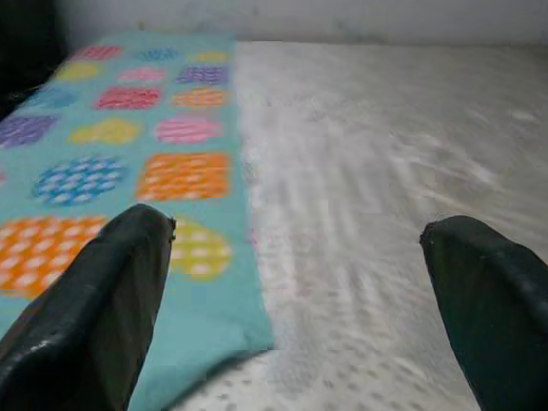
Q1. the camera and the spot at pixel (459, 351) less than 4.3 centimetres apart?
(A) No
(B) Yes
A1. A

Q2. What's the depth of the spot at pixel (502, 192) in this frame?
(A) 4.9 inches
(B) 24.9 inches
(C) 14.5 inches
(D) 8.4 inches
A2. B

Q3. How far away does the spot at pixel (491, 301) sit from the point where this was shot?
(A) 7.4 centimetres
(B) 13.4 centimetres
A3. A

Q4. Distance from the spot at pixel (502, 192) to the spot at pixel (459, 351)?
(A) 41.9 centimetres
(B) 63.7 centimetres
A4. B

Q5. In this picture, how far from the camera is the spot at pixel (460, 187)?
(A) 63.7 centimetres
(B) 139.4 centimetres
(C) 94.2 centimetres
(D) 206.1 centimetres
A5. A

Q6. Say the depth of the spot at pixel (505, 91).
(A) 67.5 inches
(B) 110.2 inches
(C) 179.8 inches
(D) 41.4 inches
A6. D

